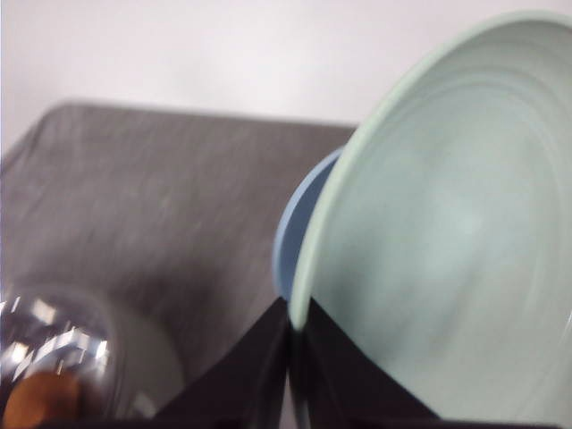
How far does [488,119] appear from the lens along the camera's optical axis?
158 mm

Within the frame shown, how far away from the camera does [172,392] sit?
381 mm

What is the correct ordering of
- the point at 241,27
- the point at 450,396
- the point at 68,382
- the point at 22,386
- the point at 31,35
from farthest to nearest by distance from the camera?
the point at 31,35
the point at 241,27
the point at 68,382
the point at 22,386
the point at 450,396

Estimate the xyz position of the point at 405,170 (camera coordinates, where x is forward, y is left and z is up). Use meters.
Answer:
(0.149, -0.041, 0.016)

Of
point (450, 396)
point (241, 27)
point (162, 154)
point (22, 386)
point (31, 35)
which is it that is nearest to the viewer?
point (450, 396)

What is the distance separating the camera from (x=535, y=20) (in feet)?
0.438

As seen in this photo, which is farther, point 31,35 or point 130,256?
point 31,35

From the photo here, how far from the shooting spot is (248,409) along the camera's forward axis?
69 millimetres

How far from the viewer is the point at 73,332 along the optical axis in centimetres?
44.0

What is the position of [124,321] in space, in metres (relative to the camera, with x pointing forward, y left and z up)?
(0.371, 0.154, -0.098)

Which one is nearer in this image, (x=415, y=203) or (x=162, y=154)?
(x=415, y=203)

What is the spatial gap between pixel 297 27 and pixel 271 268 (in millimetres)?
312

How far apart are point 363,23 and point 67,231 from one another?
0.526 m

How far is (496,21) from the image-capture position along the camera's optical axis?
126mm

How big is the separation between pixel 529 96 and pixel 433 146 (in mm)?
47

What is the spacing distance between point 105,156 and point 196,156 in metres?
0.182

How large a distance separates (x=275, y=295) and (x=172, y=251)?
0.563ft

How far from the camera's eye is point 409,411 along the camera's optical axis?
6.9 centimetres

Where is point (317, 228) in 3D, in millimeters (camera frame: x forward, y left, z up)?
(103, -6, -4)

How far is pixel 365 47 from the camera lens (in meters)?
0.512

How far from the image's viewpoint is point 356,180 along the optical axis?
5.27 inches

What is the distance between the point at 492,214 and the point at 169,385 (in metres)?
0.332

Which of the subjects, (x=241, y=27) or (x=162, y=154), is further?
(x=162, y=154)
